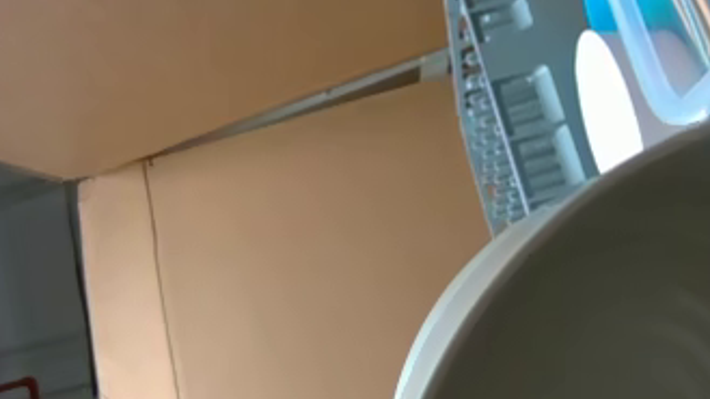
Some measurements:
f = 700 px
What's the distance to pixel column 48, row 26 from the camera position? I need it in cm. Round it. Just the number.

73

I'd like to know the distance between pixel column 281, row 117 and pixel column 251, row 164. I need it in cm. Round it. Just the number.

10

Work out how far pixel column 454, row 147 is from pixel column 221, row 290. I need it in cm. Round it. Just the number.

45

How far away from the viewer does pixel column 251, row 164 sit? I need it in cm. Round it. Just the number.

121

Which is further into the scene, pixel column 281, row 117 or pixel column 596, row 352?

pixel column 281, row 117

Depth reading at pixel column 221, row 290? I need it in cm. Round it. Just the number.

116

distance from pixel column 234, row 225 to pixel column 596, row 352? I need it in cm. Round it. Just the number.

108

